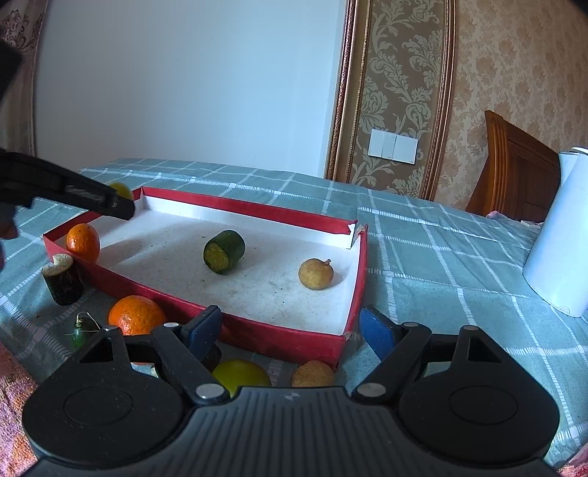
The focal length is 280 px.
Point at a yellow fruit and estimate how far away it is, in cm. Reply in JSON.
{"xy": [315, 274], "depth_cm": 23.5}
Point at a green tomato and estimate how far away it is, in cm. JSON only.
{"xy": [233, 373], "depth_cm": 12.7}
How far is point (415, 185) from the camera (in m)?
0.864
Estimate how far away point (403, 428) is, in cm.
4.3
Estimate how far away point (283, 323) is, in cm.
20.3
